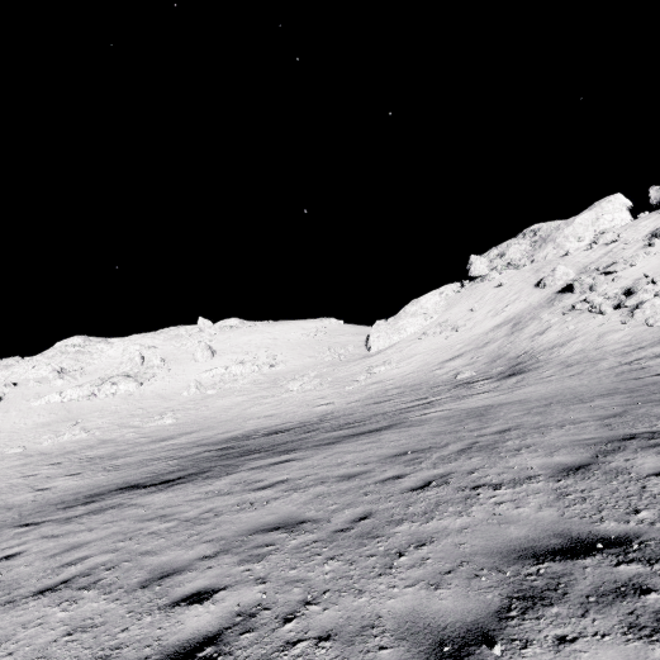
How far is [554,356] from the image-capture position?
25.7 m

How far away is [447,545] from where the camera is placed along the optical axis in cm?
418

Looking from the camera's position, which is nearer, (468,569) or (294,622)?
(294,622)

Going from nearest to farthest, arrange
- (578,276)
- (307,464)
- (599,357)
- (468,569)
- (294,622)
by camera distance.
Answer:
(294,622), (468,569), (307,464), (599,357), (578,276)

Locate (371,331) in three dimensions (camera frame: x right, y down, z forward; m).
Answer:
(5.33, 0.33, 52.23)

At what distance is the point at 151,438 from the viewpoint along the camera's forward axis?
31.4 metres

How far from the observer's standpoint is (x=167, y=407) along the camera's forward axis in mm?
41724

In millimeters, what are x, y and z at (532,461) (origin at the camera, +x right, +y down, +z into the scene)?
(3246, 2135, 6486)

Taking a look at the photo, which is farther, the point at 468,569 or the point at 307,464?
the point at 307,464

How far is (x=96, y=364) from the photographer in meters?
58.1

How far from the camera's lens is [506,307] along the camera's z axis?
41269mm

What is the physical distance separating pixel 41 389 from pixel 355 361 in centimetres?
3898

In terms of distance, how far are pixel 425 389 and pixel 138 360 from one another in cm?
4190

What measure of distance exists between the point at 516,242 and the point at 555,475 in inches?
2131

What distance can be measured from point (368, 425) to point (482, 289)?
1494 inches

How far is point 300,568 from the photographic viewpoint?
14.5ft

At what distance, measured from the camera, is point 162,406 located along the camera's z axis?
4231cm

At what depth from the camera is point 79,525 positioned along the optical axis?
9.98 m

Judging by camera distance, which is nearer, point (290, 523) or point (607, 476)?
point (607, 476)

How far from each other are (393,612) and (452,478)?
3.70 metres

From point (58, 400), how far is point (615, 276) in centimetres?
5646

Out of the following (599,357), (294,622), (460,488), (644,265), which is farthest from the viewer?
(644,265)

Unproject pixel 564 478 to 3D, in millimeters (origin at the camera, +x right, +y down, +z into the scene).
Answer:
(3148, 2011, 5437)
